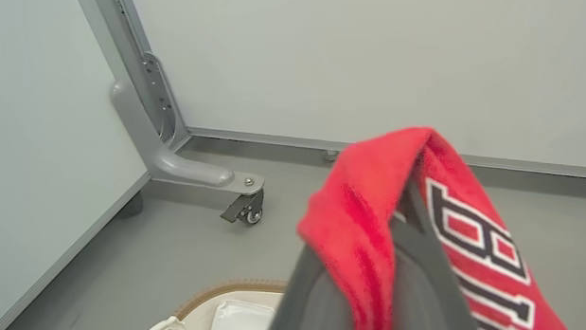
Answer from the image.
Q: the depth at the spot at pixel x=69, y=256? I need it in metres.
A: 0.729
Q: In terms of distance from the camera, by what margin does the spot at pixel x=97, y=151 exceed the spot at pixel x=22, y=13? I need it in metres.
A: 0.137
Q: Which object lies further away from the lens, the spot at pixel x=14, y=265 or the spot at pixel x=346, y=198?
A: spot at pixel x=14, y=265
Q: Find the distance between the spot at pixel x=279, y=22 and the camera. I need it in metres.
A: 0.700
Q: What's the camera's distance to the spot at pixel x=67, y=242? I need it in metres.
A: 0.722
Q: How much is the distance from the spot at pixel x=67, y=242 to the spot at pixel x=22, y=13? I need it in metres.
A: 0.321
